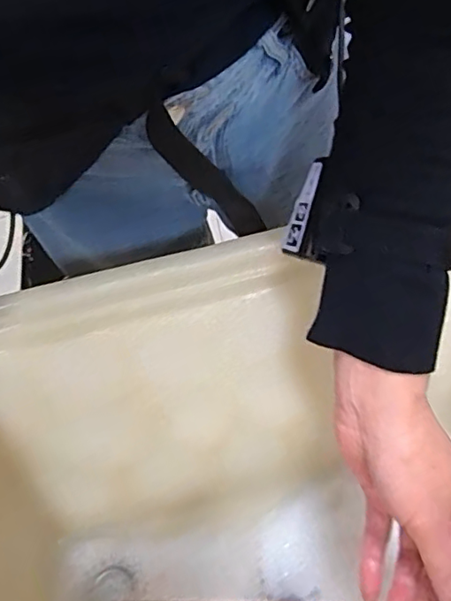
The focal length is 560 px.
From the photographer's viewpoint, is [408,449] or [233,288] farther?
[233,288]

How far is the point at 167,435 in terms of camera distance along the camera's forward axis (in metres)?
0.539

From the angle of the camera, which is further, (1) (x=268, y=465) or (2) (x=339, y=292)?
(1) (x=268, y=465)

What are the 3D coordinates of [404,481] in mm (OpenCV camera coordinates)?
(96, 94, 304)

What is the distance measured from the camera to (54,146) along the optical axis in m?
0.371

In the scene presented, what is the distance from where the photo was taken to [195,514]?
564 mm

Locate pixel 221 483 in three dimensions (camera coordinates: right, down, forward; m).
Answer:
(0.000, 0.165, 0.560)

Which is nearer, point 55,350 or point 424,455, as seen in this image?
point 424,455

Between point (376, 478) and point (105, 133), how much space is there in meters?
0.269

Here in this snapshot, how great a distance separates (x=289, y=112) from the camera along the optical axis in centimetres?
45.9

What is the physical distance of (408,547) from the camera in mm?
356

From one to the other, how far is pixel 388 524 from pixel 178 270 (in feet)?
0.830

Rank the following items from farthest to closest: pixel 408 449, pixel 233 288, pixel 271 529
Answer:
1. pixel 271 529
2. pixel 233 288
3. pixel 408 449

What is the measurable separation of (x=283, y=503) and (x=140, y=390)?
0.588ft

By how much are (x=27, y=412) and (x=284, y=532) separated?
0.250 metres

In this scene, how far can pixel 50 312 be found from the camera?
495mm

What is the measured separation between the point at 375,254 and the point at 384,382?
0.224 feet

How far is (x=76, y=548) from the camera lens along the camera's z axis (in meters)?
0.563

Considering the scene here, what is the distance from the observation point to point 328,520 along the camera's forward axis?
539mm

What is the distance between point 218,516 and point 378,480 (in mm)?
288

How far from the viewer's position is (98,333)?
49.5 cm

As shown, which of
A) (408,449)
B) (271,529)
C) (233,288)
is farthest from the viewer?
(271,529)

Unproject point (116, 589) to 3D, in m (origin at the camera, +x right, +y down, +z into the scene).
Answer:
(-0.089, 0.243, 0.546)
